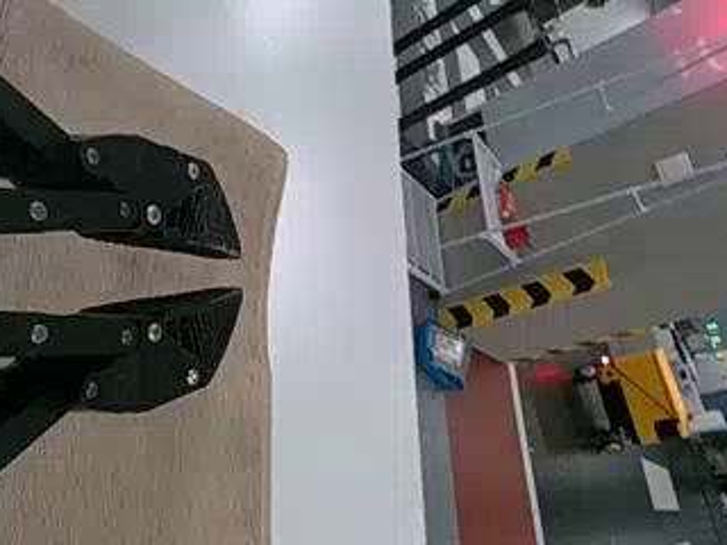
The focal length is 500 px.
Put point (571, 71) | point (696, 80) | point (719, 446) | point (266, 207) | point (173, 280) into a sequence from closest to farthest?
point (173, 280) < point (266, 207) < point (696, 80) < point (571, 71) < point (719, 446)

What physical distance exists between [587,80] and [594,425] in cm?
321.2

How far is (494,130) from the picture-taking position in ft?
8.418

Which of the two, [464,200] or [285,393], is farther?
[464,200]

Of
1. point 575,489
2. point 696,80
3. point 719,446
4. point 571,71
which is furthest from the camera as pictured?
point 719,446

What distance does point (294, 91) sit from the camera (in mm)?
468

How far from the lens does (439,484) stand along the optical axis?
2.040 m

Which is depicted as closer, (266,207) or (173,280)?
(173,280)

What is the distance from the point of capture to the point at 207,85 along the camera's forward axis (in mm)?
379

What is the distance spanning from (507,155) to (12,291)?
2484 mm

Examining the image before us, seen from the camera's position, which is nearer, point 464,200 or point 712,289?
point 712,289

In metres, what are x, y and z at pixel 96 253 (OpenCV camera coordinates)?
(-0.132, -0.010, 0.257)

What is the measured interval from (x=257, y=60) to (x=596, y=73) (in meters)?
2.360

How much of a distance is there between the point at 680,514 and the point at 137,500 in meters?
8.238

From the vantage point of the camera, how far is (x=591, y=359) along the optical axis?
473.4 cm

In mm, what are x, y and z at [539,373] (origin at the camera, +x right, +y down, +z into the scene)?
(1301, 746, 3538)

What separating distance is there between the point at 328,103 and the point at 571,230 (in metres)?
1.819

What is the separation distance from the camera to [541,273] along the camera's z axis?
2.092 m

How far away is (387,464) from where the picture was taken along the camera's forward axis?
15.64 inches

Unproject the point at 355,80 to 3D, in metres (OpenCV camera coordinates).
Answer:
(-0.008, -0.224, 0.575)

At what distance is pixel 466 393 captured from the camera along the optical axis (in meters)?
2.480

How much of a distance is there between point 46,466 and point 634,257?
205.4 centimetres

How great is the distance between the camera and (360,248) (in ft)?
1.547
